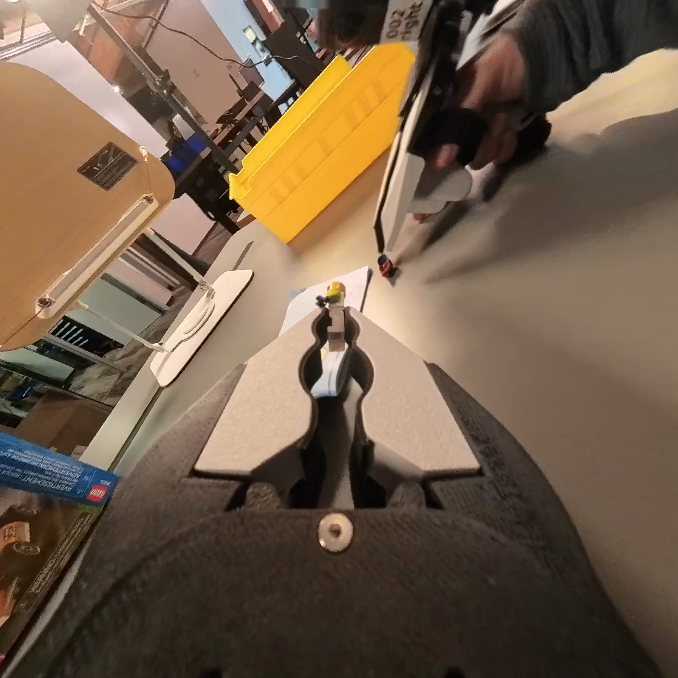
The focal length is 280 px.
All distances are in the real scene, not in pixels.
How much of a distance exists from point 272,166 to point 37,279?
0.323 meters

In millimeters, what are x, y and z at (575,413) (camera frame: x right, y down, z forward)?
(100, 32, 121)

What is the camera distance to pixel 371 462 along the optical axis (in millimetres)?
72

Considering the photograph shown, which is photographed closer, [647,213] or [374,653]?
[374,653]

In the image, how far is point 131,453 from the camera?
14.15 inches

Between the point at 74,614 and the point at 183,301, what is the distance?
411.6 centimetres

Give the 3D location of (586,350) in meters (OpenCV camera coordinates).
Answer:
(0.114, 0.005, 0.131)

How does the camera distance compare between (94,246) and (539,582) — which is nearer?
(539,582)

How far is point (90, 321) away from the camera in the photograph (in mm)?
3860

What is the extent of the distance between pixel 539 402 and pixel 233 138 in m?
2.841

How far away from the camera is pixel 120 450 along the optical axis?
1.261 feet

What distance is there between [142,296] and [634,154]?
176.22 inches

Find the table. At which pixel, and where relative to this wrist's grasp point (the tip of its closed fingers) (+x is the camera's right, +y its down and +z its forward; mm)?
(532, 367), offset (95, 29, -11)

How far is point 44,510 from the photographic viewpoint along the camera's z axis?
0.282 metres

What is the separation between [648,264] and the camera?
136mm

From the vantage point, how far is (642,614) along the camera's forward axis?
0.084 meters

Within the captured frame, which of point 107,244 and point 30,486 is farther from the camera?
point 107,244

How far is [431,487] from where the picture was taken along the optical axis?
0.062 metres
